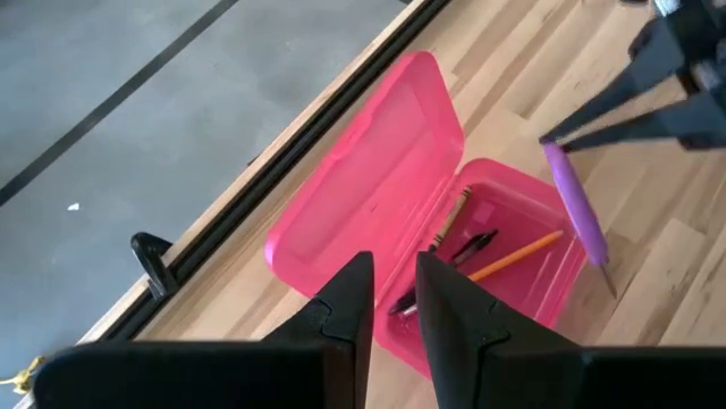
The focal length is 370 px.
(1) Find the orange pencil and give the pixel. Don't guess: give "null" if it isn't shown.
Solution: [516, 252]
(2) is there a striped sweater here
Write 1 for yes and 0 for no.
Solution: 0
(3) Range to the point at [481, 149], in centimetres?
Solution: approx. 44.0 cm
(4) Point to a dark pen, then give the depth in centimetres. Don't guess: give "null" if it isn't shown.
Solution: [471, 245], 39.7 cm
